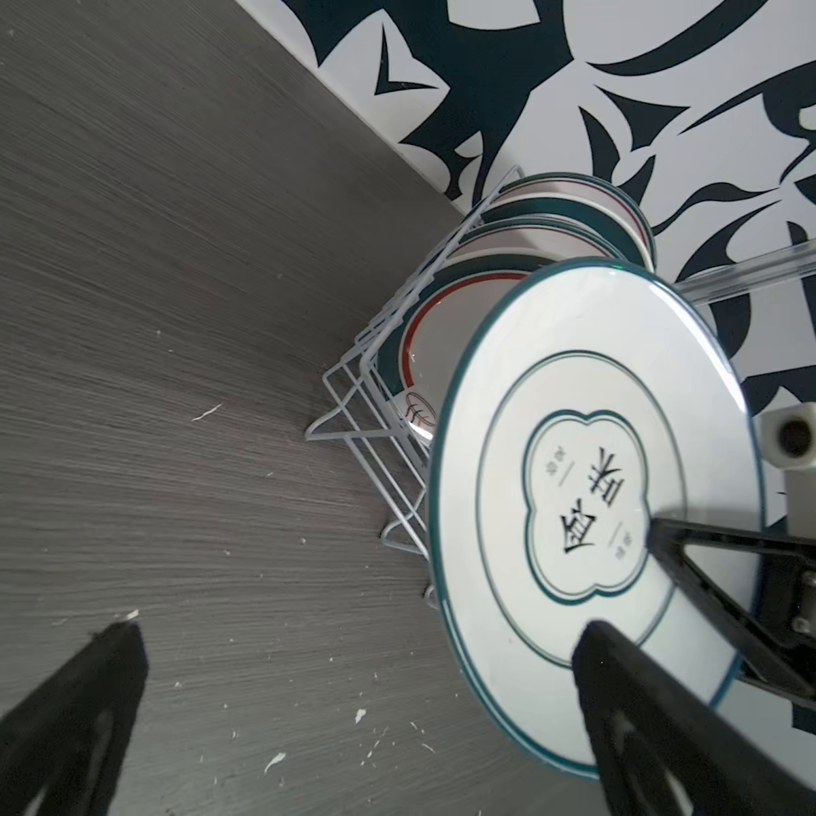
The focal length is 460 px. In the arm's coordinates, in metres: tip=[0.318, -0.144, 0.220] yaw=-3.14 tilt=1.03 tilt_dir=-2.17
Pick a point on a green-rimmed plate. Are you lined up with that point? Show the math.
Green-rimmed plate: pixel (593, 432)
Where the gripper would land if lowered vertically: (84, 591)
Gap right in the image ≈ 0.145 m
Gap up in the image ≈ 0.066 m
Image right, in the arm's axes = (cos(yaw), sin(yaw)) = (cos(-3.14), sin(-3.14)) = (-1.000, -0.002)
Image up, in the arm's axes = (-sin(yaw), cos(yaw)) = (0.002, -1.000)
Move = gap right × image right + gap up × image up = 0.145 × (-1.000, -0.002) + 0.066 × (0.002, -1.000) = (-0.145, -0.066) m
Target = tip + move = (0.318, -0.144) + (-0.145, -0.066) = (0.173, -0.210) m
Distance to move = √((-0.145)² + (-0.066)²) = 0.159 m
Lined up (within 0.02 m)? 0.159 ≥ 0.02, so no
